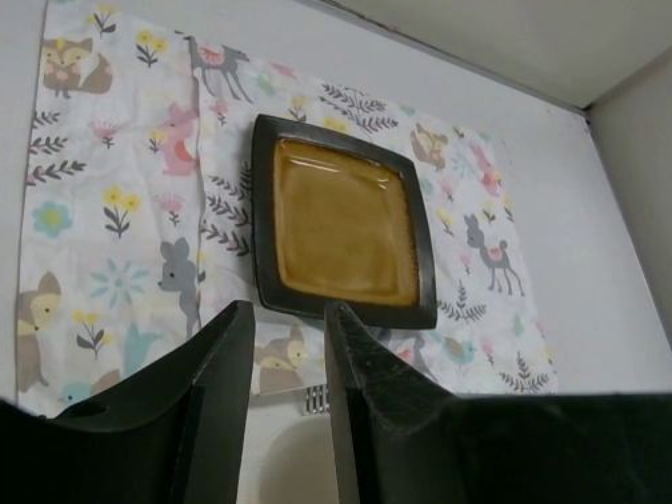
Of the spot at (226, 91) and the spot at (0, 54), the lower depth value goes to the spot at (0, 54).
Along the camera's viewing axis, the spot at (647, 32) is 832 mm out.
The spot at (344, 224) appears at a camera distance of 511 mm.
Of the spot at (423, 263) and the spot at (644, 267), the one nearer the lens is the spot at (423, 263).
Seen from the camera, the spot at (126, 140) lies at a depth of 416 mm.
